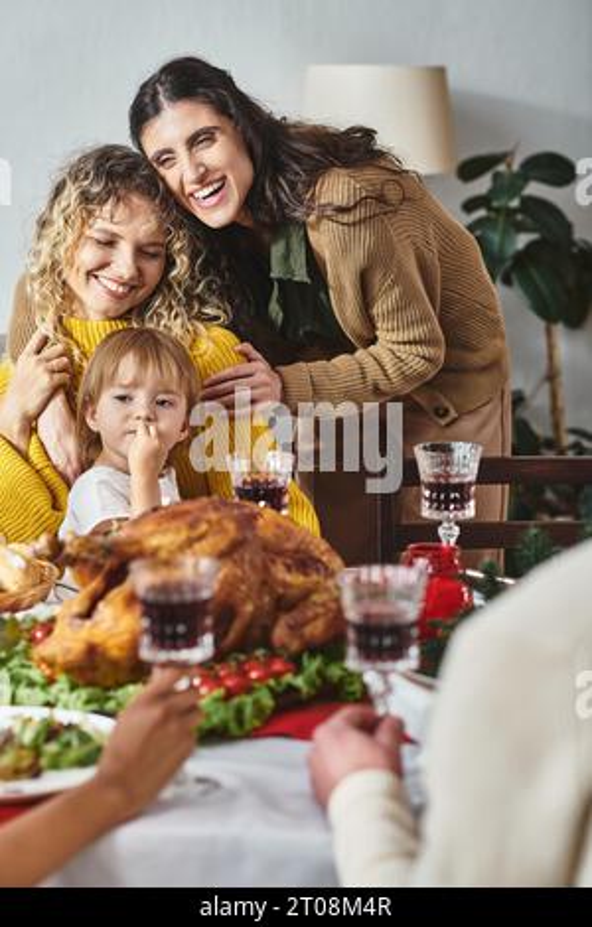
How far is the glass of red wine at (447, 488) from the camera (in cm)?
223.3
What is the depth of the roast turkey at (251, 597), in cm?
183.3
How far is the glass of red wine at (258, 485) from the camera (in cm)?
217.8
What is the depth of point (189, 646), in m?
1.654
